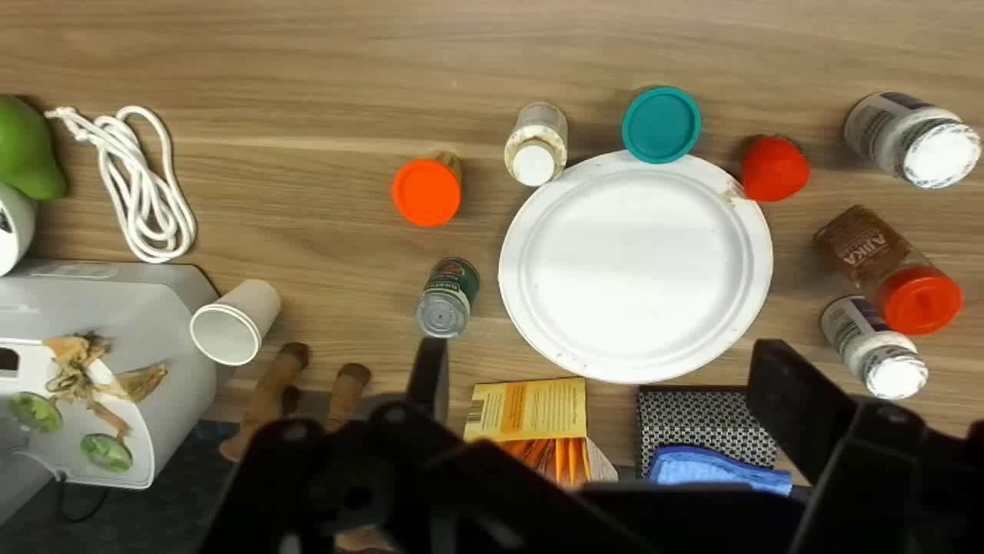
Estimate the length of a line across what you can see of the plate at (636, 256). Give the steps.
Real size ~ 21.7 cm
Opposite edges: (501, 258), (770, 277)
Apparent size = sqrt((770 - 501)**2 + (277 - 258)**2) = 270 px
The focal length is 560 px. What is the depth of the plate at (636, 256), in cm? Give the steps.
Distance from the camera = focal length * real size / apparent size = 560 * 21.7 / 270 = 45.0 cm
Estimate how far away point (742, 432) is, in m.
0.484
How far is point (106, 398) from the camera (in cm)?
43.9
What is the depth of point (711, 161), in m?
0.435
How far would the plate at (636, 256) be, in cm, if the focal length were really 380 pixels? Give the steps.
Distance from the camera = focal length * real size / apparent size = 380 * 21.7 / 270 = 30.5 cm
